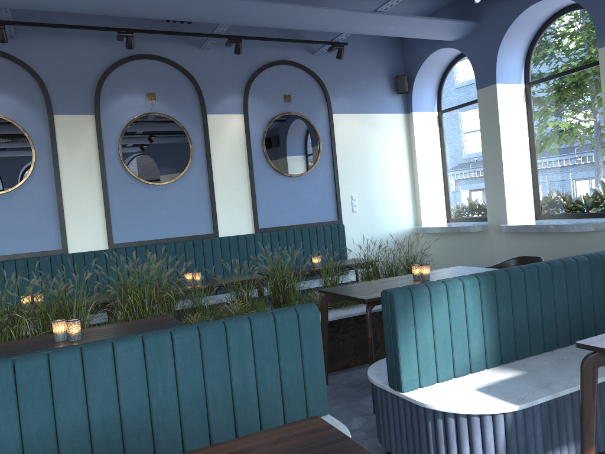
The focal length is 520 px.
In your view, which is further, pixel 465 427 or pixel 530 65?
pixel 530 65

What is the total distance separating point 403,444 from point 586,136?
467 cm

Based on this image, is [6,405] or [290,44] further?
[290,44]

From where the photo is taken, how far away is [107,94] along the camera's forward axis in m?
5.99

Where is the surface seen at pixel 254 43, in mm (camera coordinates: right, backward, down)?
(-623, -6777, -2373)

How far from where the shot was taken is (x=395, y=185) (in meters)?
7.70

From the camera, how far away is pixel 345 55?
7370 millimetres

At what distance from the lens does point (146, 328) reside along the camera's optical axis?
3180mm

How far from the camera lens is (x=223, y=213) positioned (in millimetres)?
6569

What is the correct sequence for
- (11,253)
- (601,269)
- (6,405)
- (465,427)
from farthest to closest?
(11,253)
(601,269)
(465,427)
(6,405)

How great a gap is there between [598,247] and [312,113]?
3.82m

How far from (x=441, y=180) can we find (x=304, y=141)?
2.29 meters

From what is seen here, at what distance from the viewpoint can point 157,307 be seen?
14.1 feet

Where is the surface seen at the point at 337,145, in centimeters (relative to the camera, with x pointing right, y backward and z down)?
(49, -729, -113)

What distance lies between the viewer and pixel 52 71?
226 inches

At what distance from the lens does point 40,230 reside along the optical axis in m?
5.68

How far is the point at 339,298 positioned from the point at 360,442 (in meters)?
1.20

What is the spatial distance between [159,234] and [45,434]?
4.48 meters

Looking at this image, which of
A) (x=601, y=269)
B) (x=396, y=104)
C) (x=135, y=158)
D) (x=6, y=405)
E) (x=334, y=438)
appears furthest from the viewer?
(x=396, y=104)

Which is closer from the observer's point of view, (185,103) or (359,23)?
(359,23)

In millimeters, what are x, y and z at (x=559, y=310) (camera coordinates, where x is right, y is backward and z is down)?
(1475, -3009, 477)

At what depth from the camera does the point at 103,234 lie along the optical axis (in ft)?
19.5

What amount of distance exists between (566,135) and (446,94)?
2143mm
